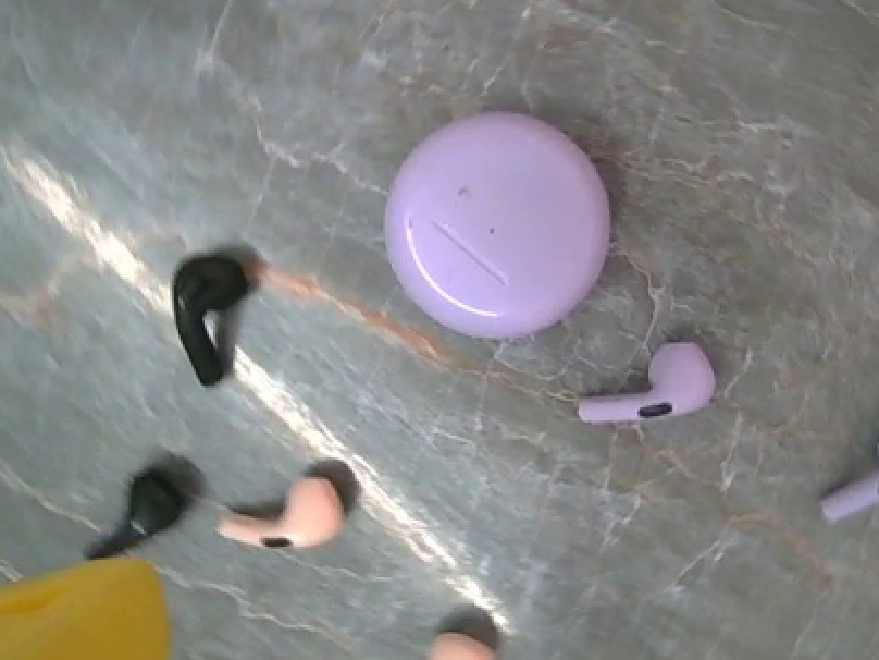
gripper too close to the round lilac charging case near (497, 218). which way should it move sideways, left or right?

right

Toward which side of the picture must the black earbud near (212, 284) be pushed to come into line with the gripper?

right

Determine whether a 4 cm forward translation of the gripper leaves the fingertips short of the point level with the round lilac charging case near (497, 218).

yes

